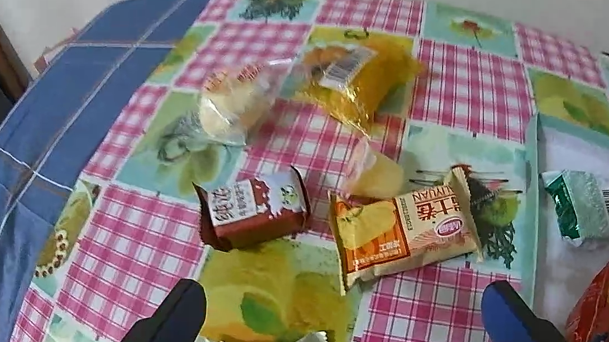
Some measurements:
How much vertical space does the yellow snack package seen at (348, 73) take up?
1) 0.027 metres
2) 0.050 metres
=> 2
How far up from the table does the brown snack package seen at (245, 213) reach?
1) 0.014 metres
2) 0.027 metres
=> 2
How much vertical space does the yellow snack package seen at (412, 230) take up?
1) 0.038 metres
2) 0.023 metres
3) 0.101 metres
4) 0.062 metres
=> 1
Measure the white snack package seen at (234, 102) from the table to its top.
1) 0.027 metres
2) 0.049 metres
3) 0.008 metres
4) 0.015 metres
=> 2
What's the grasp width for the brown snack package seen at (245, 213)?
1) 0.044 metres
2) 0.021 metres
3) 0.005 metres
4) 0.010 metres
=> 1
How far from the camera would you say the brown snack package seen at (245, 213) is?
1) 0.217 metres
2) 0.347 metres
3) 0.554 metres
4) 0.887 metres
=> 1
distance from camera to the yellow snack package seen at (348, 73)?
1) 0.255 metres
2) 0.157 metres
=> 1
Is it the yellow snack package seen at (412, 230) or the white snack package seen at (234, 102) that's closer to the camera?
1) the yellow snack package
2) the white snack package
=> 1
